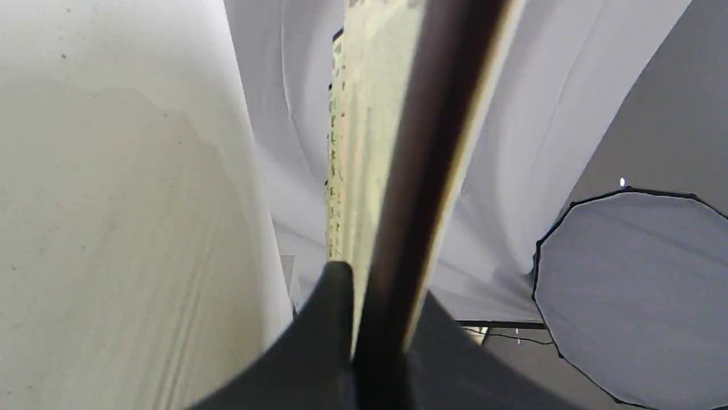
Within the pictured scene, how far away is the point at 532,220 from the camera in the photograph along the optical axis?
2.131 meters

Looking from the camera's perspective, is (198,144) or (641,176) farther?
(641,176)

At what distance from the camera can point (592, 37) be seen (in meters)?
1.362

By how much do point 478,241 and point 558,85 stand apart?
0.834 meters

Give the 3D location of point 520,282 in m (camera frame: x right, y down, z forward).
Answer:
(0.719, 0.403, 2.412)

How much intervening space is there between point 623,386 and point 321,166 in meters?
1.311

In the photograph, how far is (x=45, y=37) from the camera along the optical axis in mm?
149

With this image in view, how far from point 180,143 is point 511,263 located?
2.224 m

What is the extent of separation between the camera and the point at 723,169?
7.320 feet

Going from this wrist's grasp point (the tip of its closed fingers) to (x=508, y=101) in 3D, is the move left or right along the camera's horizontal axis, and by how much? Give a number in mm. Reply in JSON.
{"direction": "right", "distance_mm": 409}

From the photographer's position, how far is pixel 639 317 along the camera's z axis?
202.7 centimetres

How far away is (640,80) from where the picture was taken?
1.598 m

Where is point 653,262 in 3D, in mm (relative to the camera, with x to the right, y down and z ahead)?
(1184, 280, 2164)

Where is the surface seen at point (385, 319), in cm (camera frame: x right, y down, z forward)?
(0.3, 2.0, 8.2)

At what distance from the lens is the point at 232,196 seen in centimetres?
35.2

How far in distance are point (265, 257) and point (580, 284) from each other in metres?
1.941

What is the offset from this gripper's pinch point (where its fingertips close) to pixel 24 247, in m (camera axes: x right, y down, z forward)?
(-0.094, -0.017, 0.024)

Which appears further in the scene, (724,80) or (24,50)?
(724,80)

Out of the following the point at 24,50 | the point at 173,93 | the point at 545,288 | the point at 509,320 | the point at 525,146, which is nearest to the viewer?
the point at 24,50

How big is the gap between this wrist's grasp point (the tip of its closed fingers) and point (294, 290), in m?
2.010

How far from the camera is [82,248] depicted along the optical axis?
0.566 feet

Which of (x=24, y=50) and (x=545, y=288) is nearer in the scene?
(x=24, y=50)

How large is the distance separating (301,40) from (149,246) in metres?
1.177

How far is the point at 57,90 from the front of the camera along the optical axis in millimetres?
156

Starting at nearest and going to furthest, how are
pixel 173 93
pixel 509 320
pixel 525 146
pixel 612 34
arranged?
pixel 173 93 < pixel 612 34 < pixel 525 146 < pixel 509 320

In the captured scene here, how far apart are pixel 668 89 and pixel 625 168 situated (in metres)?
0.432

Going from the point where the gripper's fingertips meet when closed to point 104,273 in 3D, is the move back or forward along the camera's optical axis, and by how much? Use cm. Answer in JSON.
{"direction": "forward", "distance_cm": 6.8}
